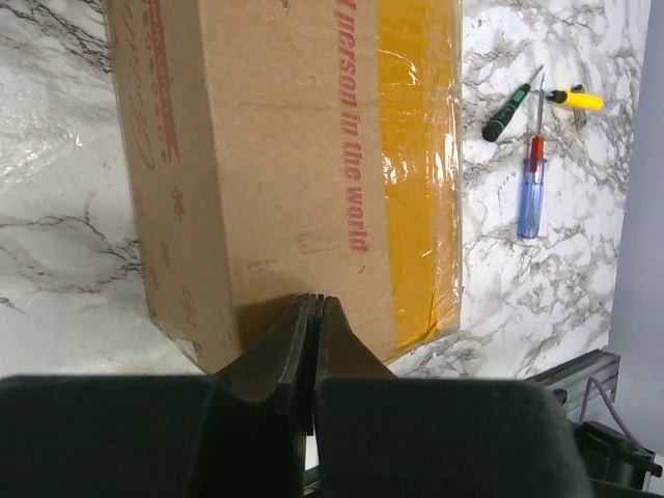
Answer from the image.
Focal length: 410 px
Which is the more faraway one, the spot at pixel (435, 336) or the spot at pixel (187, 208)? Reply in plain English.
Between the spot at pixel (187, 208) and the spot at pixel (435, 336), the one that lies farther from the camera is the spot at pixel (435, 336).
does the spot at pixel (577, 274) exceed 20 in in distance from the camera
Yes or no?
yes
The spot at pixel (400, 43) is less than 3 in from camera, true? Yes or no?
no
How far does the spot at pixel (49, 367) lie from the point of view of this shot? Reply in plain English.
From where the picture was taken, the spot at pixel (49, 367) is about 8.8 in away.
